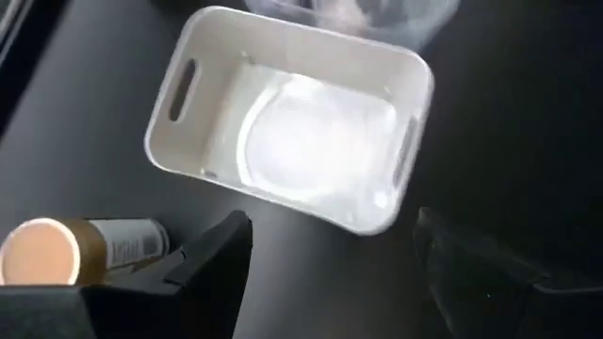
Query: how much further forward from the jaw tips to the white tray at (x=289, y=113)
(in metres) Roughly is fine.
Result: Approximately 0.21 m
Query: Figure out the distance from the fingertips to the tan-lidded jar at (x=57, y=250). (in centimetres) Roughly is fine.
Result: Approximately 19 cm
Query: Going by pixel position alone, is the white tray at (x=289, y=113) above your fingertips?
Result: Yes
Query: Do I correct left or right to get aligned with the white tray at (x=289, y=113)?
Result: Left
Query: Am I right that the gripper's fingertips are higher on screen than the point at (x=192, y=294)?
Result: Yes
